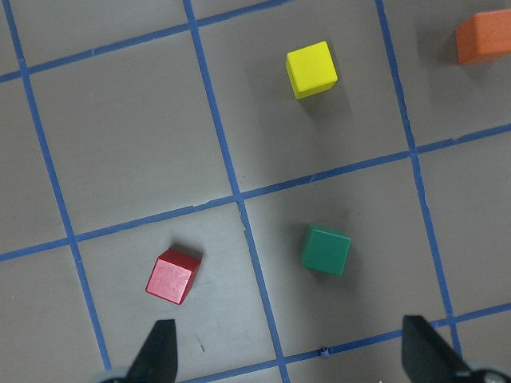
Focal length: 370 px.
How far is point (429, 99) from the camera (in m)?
0.487
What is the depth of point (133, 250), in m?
0.510
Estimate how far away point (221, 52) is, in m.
0.490
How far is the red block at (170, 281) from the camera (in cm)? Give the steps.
True span: about 6.4 cm
Opposite edges: (164, 299), (181, 252)
Span in pixels = sqrt((181 - 164)^2 + (299 - 252)^2) = 50 px
Distance from the camera = focal length * true span / span in pixels = 370 * 6.4 / 50 = 47.4 cm
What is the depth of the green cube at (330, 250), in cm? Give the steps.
True span: about 5.4 cm
Opposite edges: (304, 244), (347, 255)
Span in pixels = sqrt((347 - 304)^2 + (255 - 244)^2) = 44 px
Distance from the camera = focal length * true span / span in pixels = 370 * 5.4 / 44 = 45.4 cm
